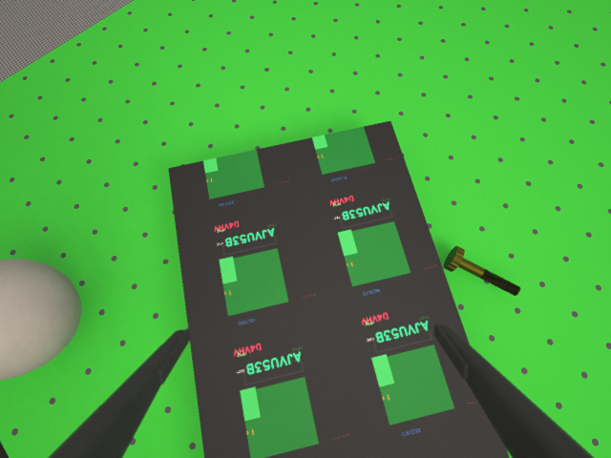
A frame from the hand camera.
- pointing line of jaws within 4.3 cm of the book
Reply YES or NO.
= YES
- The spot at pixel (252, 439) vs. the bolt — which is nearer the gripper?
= spot at pixel (252, 439)
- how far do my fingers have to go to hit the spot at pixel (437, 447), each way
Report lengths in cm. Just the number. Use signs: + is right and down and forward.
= 7.3, 9.6, 3.5
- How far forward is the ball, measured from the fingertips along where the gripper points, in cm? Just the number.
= 5.5
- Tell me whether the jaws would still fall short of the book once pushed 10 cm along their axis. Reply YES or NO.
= NO
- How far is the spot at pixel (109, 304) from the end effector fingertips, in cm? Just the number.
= 19.1
